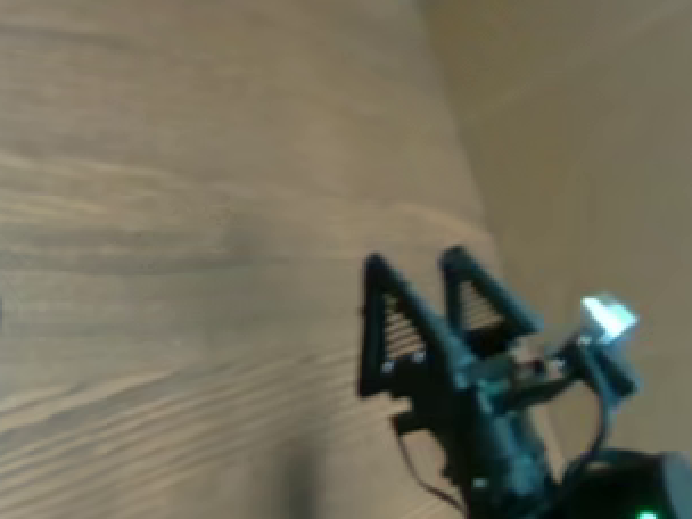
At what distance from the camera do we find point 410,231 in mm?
883

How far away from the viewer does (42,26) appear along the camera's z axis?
541mm

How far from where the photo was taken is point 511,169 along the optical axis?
1061mm

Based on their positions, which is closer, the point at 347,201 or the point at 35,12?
the point at 35,12

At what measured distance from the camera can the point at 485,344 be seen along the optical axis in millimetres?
506

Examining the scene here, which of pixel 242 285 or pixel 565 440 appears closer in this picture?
pixel 242 285

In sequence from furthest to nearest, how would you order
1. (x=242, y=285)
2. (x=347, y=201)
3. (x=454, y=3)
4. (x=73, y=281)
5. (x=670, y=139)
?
(x=454, y=3) > (x=670, y=139) > (x=347, y=201) > (x=242, y=285) > (x=73, y=281)

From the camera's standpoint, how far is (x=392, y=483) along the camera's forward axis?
27.05 inches

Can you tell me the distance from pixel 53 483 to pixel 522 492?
276mm

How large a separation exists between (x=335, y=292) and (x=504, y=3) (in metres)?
0.567

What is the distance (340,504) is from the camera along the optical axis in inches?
24.45

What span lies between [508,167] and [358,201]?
0.330 meters

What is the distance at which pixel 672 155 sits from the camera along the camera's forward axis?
0.943 m

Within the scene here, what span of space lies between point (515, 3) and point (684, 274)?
1.396 ft

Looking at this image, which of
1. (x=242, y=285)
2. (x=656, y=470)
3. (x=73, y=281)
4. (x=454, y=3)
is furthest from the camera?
(x=454, y=3)

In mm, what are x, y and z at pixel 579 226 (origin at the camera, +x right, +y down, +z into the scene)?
(297, -40, 1003)

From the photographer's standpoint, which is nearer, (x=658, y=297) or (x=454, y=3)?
(x=658, y=297)

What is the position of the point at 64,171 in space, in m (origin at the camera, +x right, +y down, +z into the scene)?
(-0.199, -0.062, 0.510)

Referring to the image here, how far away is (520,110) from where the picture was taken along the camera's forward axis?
1056 mm

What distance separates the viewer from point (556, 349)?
419 millimetres

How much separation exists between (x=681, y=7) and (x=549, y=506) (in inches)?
28.73

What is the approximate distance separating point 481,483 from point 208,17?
50.6cm

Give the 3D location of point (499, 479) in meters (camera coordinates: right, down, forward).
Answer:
(0.087, 0.126, 0.428)
